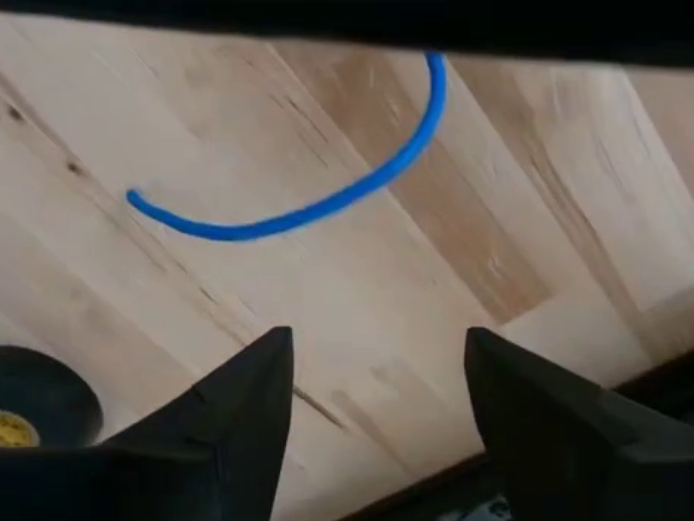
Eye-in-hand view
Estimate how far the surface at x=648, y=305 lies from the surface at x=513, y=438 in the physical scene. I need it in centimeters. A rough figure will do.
15 cm
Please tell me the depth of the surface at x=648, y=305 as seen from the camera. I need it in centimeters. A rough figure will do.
20 cm
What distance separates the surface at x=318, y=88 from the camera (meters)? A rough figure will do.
0.16 m
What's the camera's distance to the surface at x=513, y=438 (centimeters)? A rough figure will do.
8 cm
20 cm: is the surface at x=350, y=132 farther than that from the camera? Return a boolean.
False
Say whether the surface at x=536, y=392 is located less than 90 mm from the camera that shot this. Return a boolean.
True
